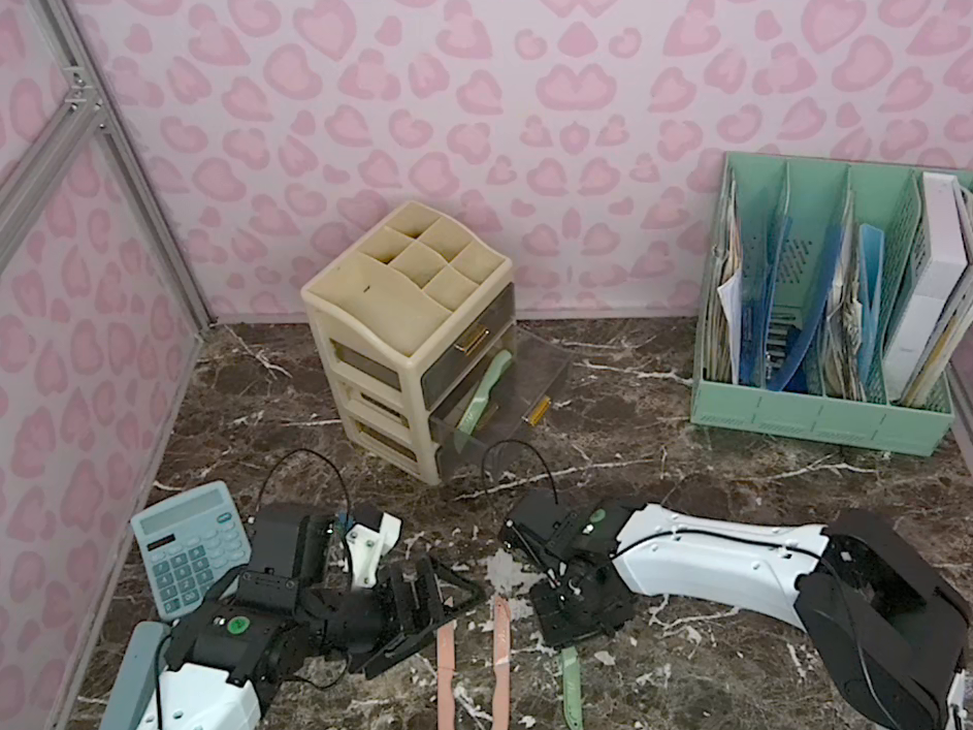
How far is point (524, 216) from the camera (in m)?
1.14
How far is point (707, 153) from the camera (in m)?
1.06
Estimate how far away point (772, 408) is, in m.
1.04
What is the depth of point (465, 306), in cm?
89.8
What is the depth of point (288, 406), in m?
1.13
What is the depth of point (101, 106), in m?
0.95
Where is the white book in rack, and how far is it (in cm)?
(957, 261), 92.5 cm
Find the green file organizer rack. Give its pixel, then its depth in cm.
(834, 291), 95.2 cm
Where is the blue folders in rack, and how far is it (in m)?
(764, 266), 0.986 m
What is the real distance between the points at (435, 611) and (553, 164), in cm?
65.6
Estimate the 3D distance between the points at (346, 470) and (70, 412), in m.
0.34
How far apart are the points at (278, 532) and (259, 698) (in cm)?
12.6
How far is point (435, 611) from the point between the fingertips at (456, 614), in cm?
10.5
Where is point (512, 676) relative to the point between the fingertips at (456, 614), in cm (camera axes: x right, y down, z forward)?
5.3, 10.1, 10.3
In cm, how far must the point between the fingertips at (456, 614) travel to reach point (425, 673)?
15.4
